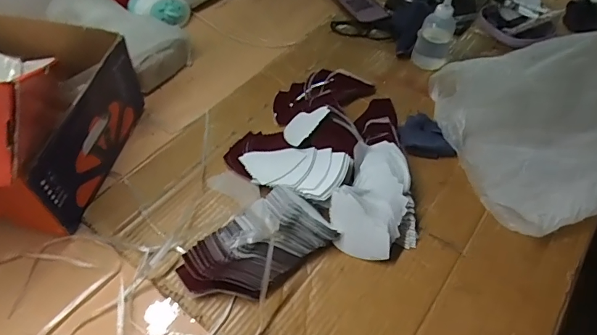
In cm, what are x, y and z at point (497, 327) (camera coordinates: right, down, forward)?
(25.3, 20.3, 54.0)

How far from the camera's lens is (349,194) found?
574 mm

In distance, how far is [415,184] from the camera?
648 mm

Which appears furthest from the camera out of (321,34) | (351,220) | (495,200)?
(321,34)

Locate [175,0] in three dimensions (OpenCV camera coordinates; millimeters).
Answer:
(-246, -334, 848)

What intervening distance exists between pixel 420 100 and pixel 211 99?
39.7cm

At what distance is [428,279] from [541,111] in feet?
1.226

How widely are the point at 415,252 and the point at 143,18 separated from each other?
653 mm

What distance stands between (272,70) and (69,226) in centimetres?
42.2

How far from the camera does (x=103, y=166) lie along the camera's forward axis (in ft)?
2.072

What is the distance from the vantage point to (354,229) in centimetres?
58.6

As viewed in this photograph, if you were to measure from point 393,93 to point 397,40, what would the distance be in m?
0.152

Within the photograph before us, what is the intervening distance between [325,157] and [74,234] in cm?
36.7

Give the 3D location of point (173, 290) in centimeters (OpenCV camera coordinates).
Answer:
(-16.0, 15.7, 54.3)

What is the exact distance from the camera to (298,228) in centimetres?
56.1

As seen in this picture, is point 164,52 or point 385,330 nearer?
point 385,330

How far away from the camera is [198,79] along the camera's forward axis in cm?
82.4

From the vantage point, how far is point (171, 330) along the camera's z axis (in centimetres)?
50.9

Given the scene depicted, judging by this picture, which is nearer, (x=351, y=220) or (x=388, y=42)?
(x=351, y=220)

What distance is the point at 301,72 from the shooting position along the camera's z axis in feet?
2.705

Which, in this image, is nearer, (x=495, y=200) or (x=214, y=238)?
(x=214, y=238)

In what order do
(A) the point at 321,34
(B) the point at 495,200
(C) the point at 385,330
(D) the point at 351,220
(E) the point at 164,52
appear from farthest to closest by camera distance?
(A) the point at 321,34 > (E) the point at 164,52 > (B) the point at 495,200 > (D) the point at 351,220 > (C) the point at 385,330

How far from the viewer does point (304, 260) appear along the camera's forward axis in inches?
22.51
